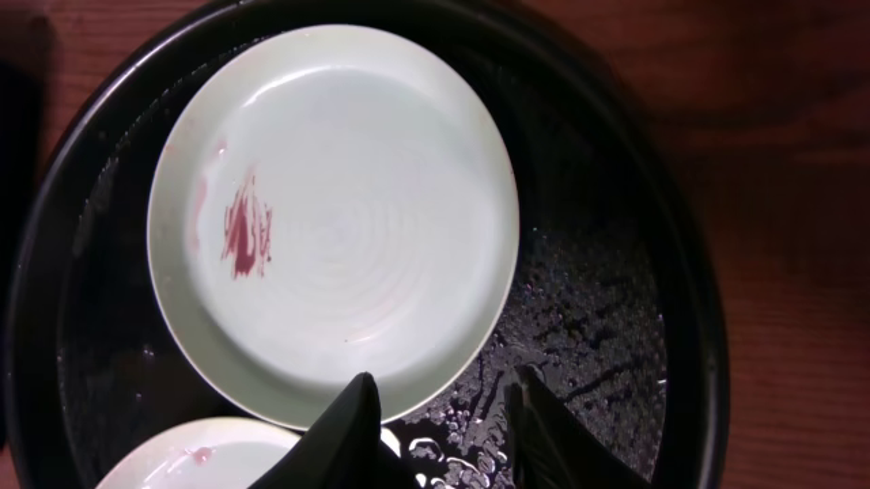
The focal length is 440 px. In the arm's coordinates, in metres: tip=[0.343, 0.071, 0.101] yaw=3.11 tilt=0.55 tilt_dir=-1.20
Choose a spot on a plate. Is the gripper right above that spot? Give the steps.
Plate: pixel (333, 208)
Spot straight below the gripper: (482, 342)
Offset right in the image ≈ -0.074 m
Offset up in the image ≈ 0.060 m
Image right, in the arm's axes = (cos(yaw), sin(yaw)) = (cos(3.11), sin(3.11)) = (-1.000, 0.032)
Image up, in the arm's axes = (-sin(yaw), cos(yaw)) = (-0.032, -1.000)
Move = offset right * image right + offset up * image up = -0.074 * (-1.000, 0.032) + 0.060 * (-0.032, -1.000) = (0.072, -0.062) m
Goal = tip + move = (0.343, 0.071) + (0.072, -0.062) = (0.415, 0.009) m
Distance to move = sqrt(0.072^2 + (-0.062)^2) = 0.095 m
Lined up (within 0.02 m)? 0.095 >= 0.02, so no
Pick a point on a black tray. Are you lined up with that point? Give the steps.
Black tray: pixel (103, 385)
Spot straight below the gripper: (482, 342)
Offset right in the image ≈ -0.214 m
Offset up in the image ≈ -0.036 m
Image right, in the arm's axes = (cos(yaw), sin(yaw)) = (cos(3.11), sin(3.11)) = (-1.000, 0.032)
Image up, in the arm's axes = (-sin(yaw), cos(yaw)) = (-0.032, -1.000)
Move = offset right * image right + offset up * image up = -0.214 * (-1.000, 0.032) + (-0.036) * (-0.032, -1.000) = (0.215, 0.029) m
Goal = tip + move = (0.343, 0.071) + (0.215, 0.029) = (0.558, 0.100) m
Distance to move = sqrt(0.215^2 + 0.029^2) = 0.217 m
Lined up (within 0.02 m)? 0.217 >= 0.02, so no
